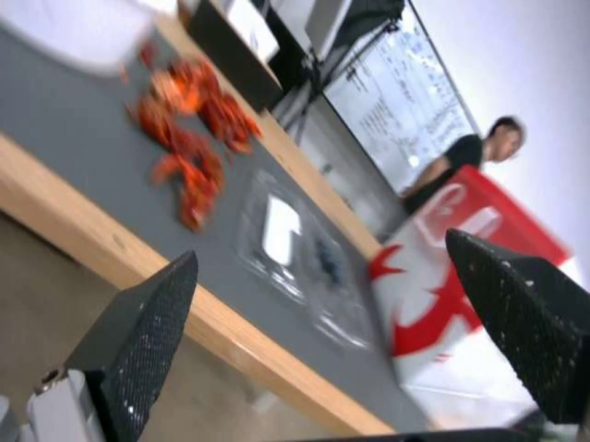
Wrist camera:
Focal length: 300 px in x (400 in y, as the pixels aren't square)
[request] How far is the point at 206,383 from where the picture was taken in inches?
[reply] 46.1 in.
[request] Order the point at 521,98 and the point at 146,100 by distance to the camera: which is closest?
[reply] The point at 146,100.
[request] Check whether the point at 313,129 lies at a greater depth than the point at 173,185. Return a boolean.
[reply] True
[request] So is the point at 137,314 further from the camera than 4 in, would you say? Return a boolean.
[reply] False
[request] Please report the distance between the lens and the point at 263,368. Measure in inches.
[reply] 11.4 in.
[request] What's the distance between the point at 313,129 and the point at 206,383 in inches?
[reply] 96.9 in.
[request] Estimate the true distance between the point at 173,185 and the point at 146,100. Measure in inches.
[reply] 2.9 in.
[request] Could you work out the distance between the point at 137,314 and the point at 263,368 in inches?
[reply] 8.9 in.
